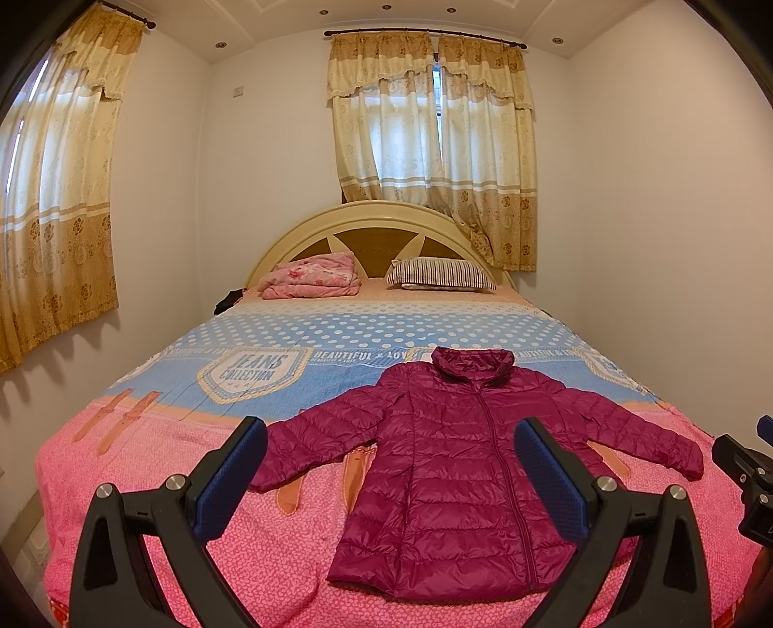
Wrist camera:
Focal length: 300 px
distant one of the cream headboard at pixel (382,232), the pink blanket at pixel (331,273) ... The cream headboard.
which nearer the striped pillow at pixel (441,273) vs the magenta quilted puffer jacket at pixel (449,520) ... The magenta quilted puffer jacket.
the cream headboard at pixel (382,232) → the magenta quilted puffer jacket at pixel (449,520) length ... 71 in.
